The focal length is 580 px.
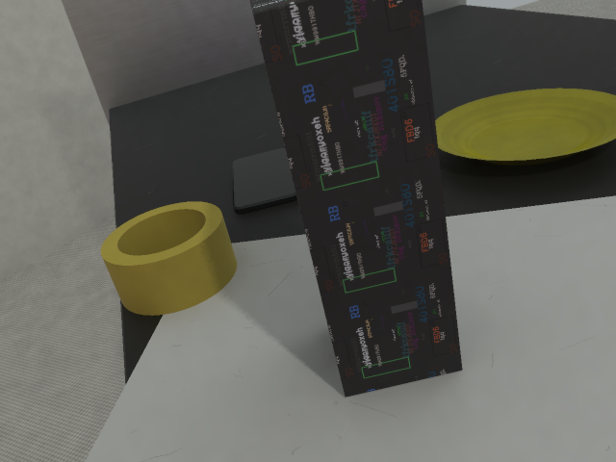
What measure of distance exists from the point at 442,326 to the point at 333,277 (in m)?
0.071

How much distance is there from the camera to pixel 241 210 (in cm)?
58.9

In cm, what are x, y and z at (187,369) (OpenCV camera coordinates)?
(-8.2, 9.4, 39.3)

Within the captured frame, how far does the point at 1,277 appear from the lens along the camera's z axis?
2597 mm

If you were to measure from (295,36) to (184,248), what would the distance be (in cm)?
23.8

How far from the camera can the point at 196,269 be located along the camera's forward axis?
0.450m

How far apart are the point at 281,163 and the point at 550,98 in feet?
0.997

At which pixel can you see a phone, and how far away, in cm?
[262,181], 63.6 cm

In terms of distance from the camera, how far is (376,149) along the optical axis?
27.3 cm

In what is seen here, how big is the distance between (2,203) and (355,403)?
262.2 centimetres

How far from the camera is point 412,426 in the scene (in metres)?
0.313

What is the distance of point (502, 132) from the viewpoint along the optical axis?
2.052 feet

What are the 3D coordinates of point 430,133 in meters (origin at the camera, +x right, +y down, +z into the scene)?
(0.057, -0.045, 0.272)

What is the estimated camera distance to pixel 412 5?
24.5cm

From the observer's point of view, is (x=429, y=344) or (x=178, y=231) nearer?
(x=429, y=344)

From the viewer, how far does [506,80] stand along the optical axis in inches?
30.93

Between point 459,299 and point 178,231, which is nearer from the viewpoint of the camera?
point 459,299

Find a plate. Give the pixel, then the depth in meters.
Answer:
(534, 125), 0.623 meters

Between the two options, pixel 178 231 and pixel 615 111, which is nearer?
pixel 178 231
